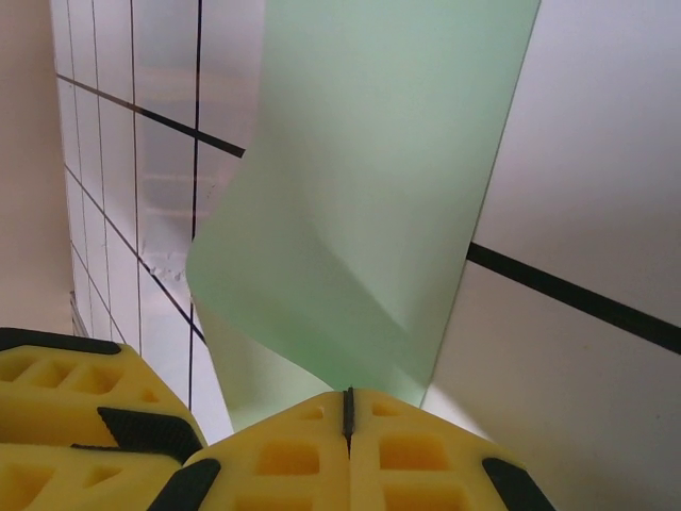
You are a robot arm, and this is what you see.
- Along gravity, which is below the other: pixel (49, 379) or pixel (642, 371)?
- Pixel (642, 371)
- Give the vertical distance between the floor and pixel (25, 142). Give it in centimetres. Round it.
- 3 cm
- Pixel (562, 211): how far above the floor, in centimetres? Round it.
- 0 cm
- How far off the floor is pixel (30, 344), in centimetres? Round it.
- 7 cm
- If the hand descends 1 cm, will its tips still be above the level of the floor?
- Yep
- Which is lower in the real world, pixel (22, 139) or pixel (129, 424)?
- Pixel (22, 139)
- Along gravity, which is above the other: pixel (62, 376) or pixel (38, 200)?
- Pixel (62, 376)
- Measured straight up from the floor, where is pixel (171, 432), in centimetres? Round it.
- 5 cm
